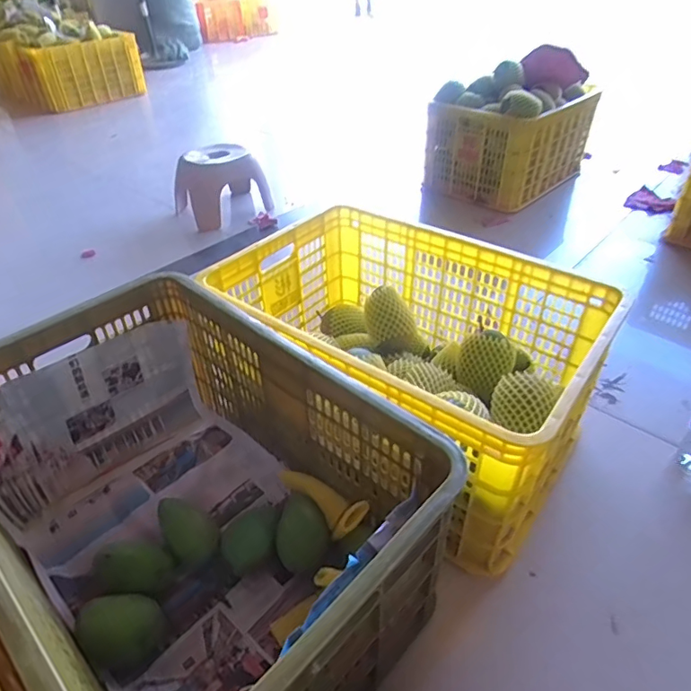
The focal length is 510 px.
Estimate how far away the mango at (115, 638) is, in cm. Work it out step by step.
Opposite edges: (75, 633), (166, 633)
Actual size ≈ 11.6 cm
Size in the image = 166 - 75 = 91 px
Depth = focal length × actual size / size in the image = 510 × 11.6 / 91 = 65.0 cm
